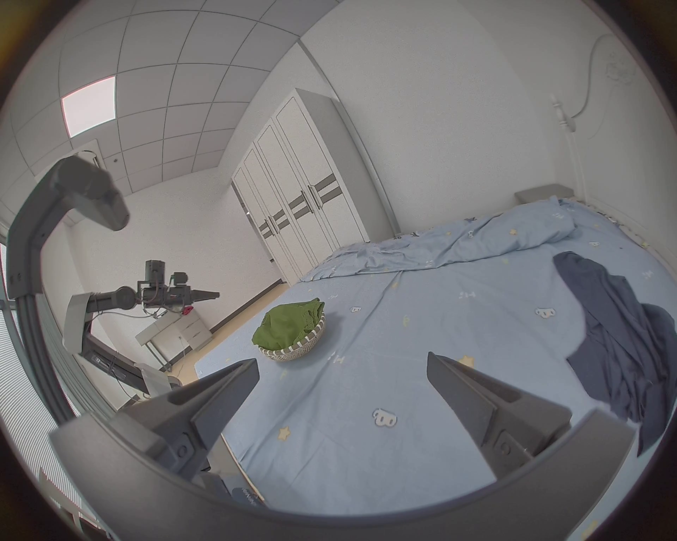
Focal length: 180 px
[request] Who is nearer to the camera, pixel 278,155 or pixel 172,260? Use a full sentence.
[reply] Of pixel 278,155 and pixel 172,260, the one in front from the camera's view is pixel 278,155.
[request] From where this photo was taken, how far away is pixel 188,253? Use a full sentence.
[reply] The distance from the camera to pixel 188,253 is 2.76 m.
[request] Compared with pixel 487,144, is pixel 437,194 closer to the camera? Reply YES or NO.
[reply] NO
[request] Would you say pixel 316,302 lies more than 0.29 m from where the camera is? Reply YES or NO.
[reply] YES
[request] Give the depth of pixel 252,150 relative to the camera. Use a full sentence.
[reply] The estimated depth of pixel 252,150 from the camera is 1.71 m.
[request] What's the as-the-crow-flies distance from pixel 188,253 to pixel 316,302? Use a full sentence.
[reply] The real-world distance between pixel 188,253 and pixel 316,302 is approximately 3.40 m.
[request] Estimate, in the real 3D scene, the distance from pixel 487,144 to pixel 252,150. Use a full sentence.
[reply] Pixel 487,144 and pixel 252,150 sit about 2.27 m from each other.
